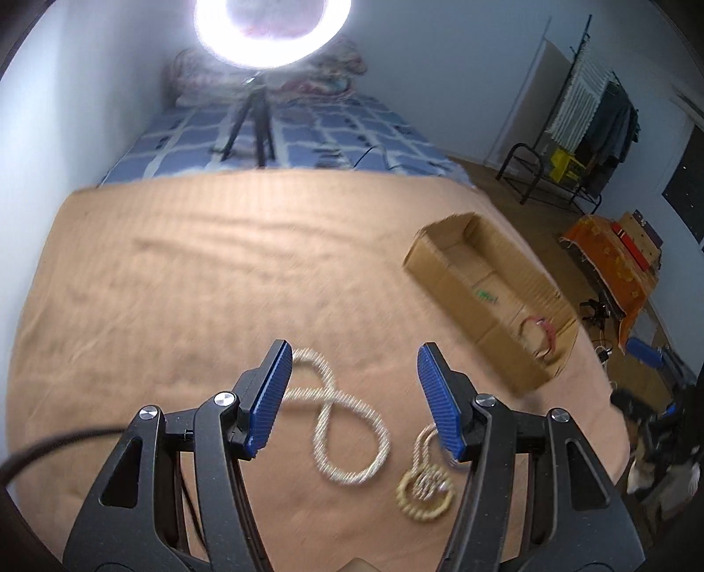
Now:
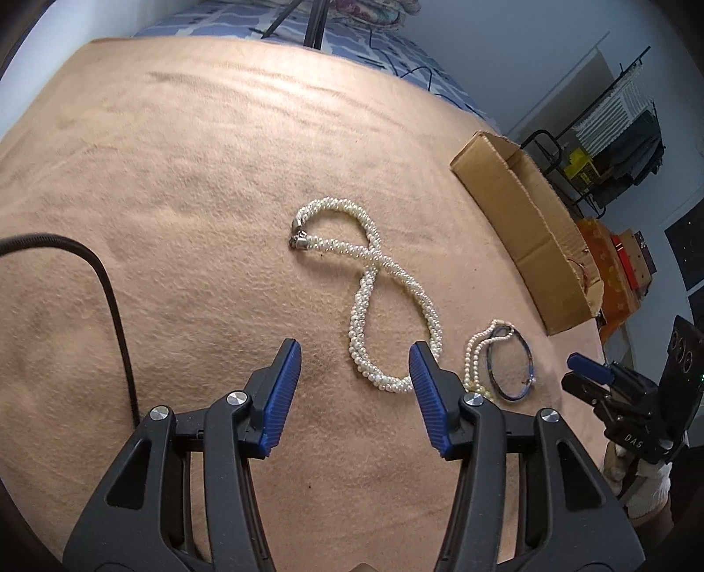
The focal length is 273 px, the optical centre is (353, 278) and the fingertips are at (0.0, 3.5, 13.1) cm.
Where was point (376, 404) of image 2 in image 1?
[341, 494]
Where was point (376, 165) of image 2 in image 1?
[329, 302]
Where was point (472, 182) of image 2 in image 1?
[425, 278]
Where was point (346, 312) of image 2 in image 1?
[310, 438]
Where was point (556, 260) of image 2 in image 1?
[506, 340]
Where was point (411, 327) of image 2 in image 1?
[363, 439]
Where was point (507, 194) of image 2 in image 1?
[452, 288]
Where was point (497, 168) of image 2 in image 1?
[439, 268]
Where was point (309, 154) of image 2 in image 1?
[272, 311]
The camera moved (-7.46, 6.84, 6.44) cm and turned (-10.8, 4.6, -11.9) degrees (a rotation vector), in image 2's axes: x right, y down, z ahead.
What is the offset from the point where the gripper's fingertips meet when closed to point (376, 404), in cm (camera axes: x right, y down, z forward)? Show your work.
Match in image 1: (341, 494)
Lens distortion: too large to triangulate
Estimated depth ≈ 14.7 cm
Right of the camera ≈ 1.4 cm
Down from the camera ≈ 7.3 cm
Offset = (right, down, depth) - fingertips = (1.4, 7.3, 14.7) - (0.0, 3.5, 13.1) = (1.4, 3.8, 1.6) cm
Between the fingers? no
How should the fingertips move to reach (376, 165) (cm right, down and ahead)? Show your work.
Match in image 1: (329, 302)
Lens distortion: too large to triangulate
Estimated depth ≈ 24.5 cm
Right of the camera ≈ 2.3 cm
Down from the camera ≈ -10.8 cm
Offset = (right, down, depth) - fingertips = (2.3, -10.8, 24.5) - (0.0, 3.5, 13.1) = (2.3, -14.3, 11.4) cm
Between the fingers? no
